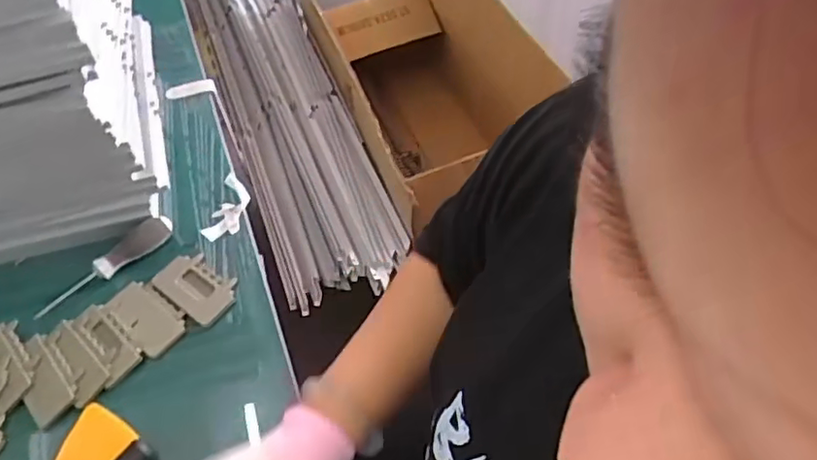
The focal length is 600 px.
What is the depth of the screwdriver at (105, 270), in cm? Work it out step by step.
Opposite edges: (34, 316), (171, 221)
True span parallel to the image plane ~ 17.5 cm
Apparent span = sqrt((171 - 34)**2 + (316 - 221)**2) = 167 px
Distance from the camera = focal length * true span / apparent span = 600 * 17.5 / 167 = 62.9 cm
